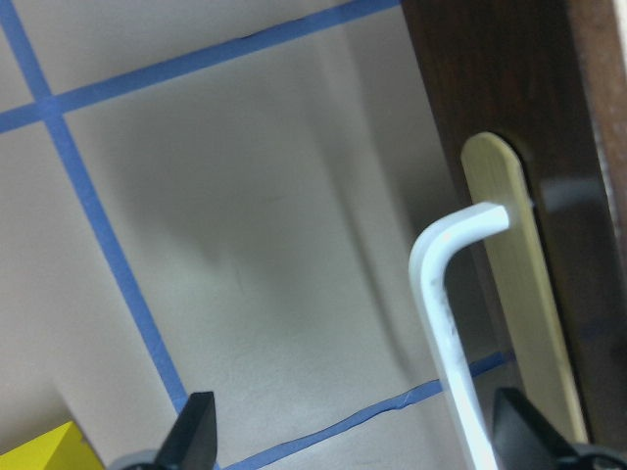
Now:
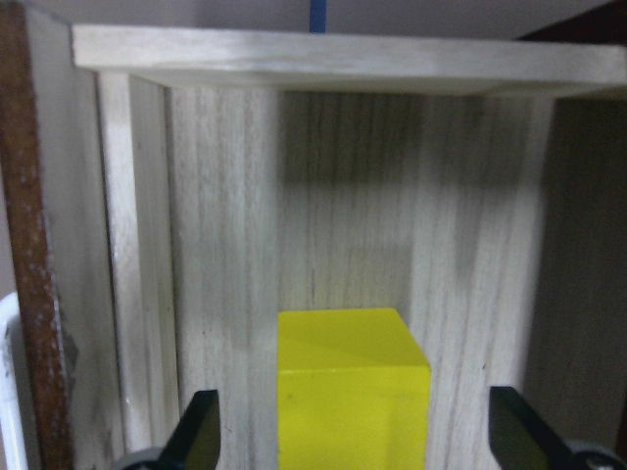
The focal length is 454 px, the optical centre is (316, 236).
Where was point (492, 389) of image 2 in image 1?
on the gripper
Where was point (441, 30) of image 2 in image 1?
out of view
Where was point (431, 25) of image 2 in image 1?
out of view
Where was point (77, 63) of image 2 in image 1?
out of view
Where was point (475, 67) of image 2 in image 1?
out of view
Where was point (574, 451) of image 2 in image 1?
on the gripper
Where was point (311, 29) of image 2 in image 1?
out of view
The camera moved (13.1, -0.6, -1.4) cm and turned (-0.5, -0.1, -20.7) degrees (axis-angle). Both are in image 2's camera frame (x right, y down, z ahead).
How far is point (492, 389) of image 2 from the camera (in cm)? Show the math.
Same point in image 1: it moves with the camera, so can't triangulate
Depth by eye: about 14.5 cm
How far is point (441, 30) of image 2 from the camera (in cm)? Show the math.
Same point in image 1: out of view, so can't triangulate
Depth by eye: about 28.8 cm
